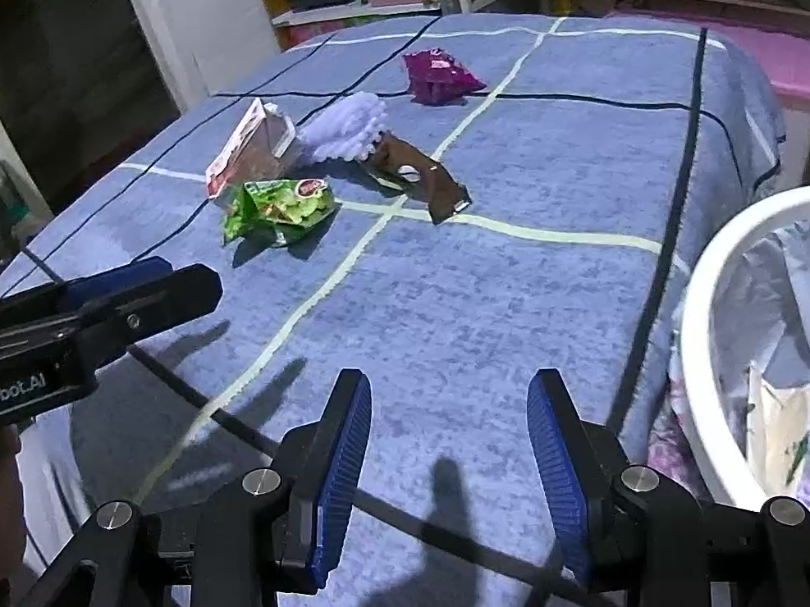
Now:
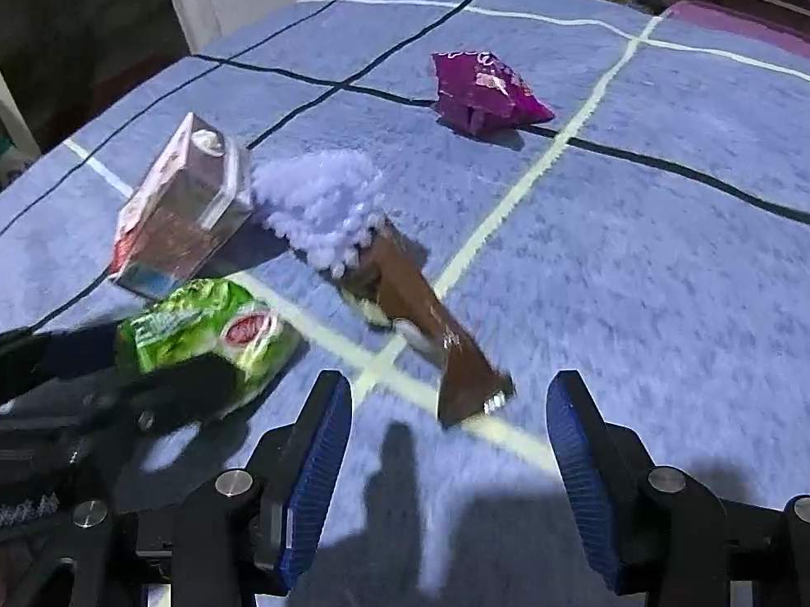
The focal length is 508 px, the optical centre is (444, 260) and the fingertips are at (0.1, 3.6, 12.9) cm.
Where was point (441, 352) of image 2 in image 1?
[428, 176]
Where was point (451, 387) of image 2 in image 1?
[433, 194]
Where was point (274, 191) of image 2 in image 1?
[317, 133]
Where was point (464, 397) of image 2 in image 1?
[441, 200]
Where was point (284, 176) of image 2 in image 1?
[325, 120]
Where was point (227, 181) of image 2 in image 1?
[289, 128]
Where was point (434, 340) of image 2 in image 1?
[424, 172]
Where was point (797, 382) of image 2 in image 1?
[642, 173]
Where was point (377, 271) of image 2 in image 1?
[386, 152]
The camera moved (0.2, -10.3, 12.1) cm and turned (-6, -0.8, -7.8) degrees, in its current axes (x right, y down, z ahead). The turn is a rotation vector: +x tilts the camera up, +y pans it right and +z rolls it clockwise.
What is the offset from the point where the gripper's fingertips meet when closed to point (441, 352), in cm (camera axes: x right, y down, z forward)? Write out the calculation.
Same point in image 1: (428, 176)
Lens distortion: small
Without the rotation = (428, 176) rotated by (6, 0.8, 7.8) degrees = (450, 119)
Disparity in y = 119 − 352 = -233 px
Pixels from centre = 119 − 260 = -141 px
Depth = (focal length × move down − pixels from centre × move ahead) ÷ disparity = (508 × (-10.3) − (-141) × 12.1) ÷ (-233) = (-5232.4 − (-1706.1)) ÷ (-233) = -3526.3 ÷ (-233) = 15.1 cm
Right of the camera = (x − centre x) × depth ÷ focal length = (441 − 444) × 15.1 ÷ 508 = -0.1 cm
Down from the camera = (y − centre y) × depth ÷ focal length = (352 − 260) × 15.1 ÷ 508 = 2.7 cm
From the fingertips = (right, down, depth) − fingertips = (-0.1, 2.7, 15.1) − (0.1, 3.6, 12.9) = (-0.2, -0.9, 2.2) cm
Would closing now pinch that exact spot? no
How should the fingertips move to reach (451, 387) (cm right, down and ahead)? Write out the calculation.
Same point in image 1: (433, 194)
Lens distortion: small
Without the rotation = (433, 194) rotated by (6, 0.8, 7.8) degrees = (453, 139)
Disparity in y = 139 − 387 = -248 px
Pixels from centre = 139 − 260 = -121 px
Depth = (focal length × move down − pixels from centre × move ahead) ÷ disparity = (508 × (-10.3) − (-121) × 12.1) ÷ (-248) = (-5232.4 − (-1464.1)) ÷ (-248) = -3768.3 ÷ (-248) = 15.2 cm
Right of the camera = (x − centre x) × depth ÷ focal length = (451 − 444) × 15.2 ÷ 508 = 0.2 cm
Down from the camera = (y − centre y) × depth ÷ focal length = (387 − 260) × 15.2 ÷ 508 = 3.8 cm
From the fingertips = (right, down, depth) − fingertips = (0.2, 3.8, 15.2) − (0.1, 3.6, 12.9) = (0.1, 0.2, 2.3) cm
Would closing now pinch that exact spot? no
